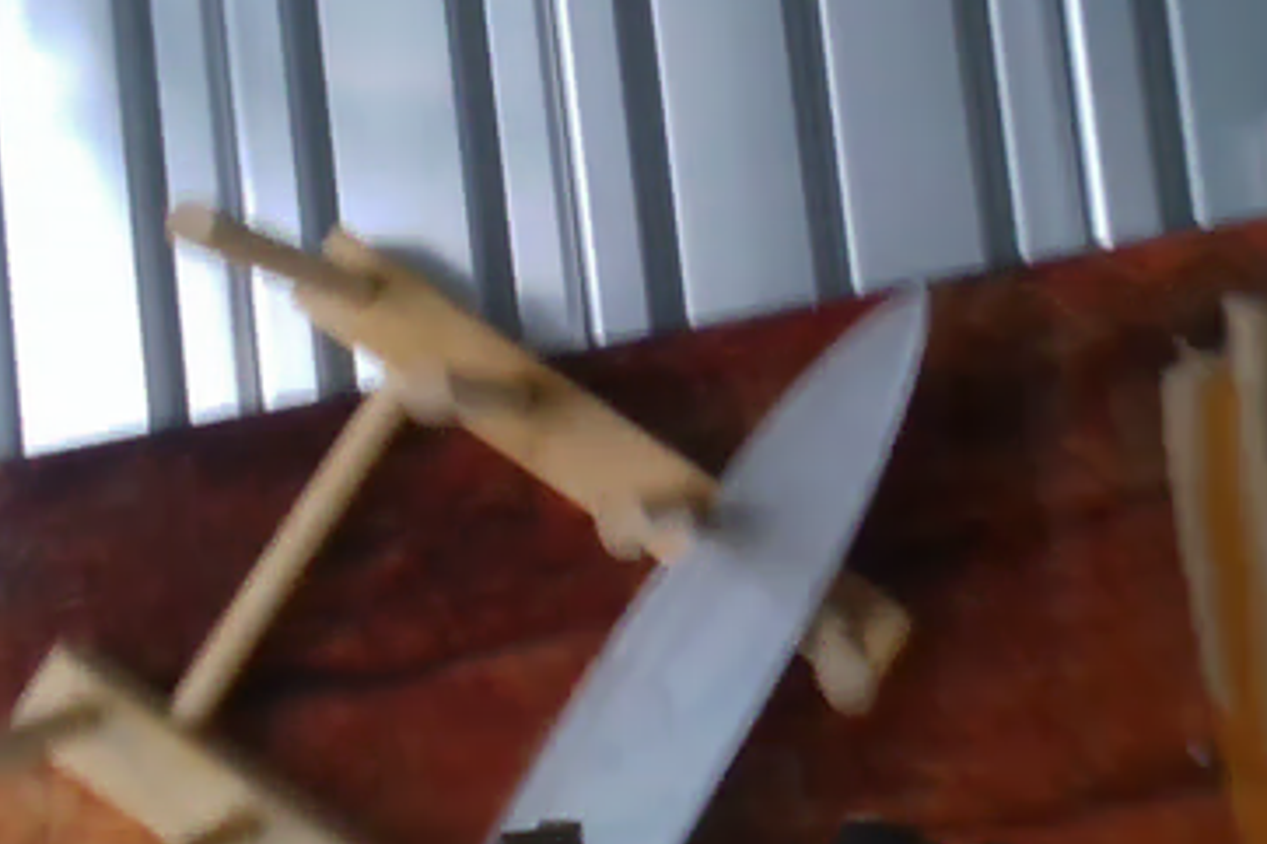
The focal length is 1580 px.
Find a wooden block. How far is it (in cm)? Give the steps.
Position in the image: (159, 775)
Opposite edges: (161, 837), (222, 751)
Apparent size = √((222 − 161)² + (837 − 751)²) = 105 px
Actual size ≈ 2.4 cm
Distance = focal length × actual size / apparent size = 1580 × 2.4 / 105 = 36.1 cm
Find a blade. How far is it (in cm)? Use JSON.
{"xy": [680, 677], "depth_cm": 33.7}
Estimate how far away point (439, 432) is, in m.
0.37
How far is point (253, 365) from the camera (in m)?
0.38
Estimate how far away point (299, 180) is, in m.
0.38
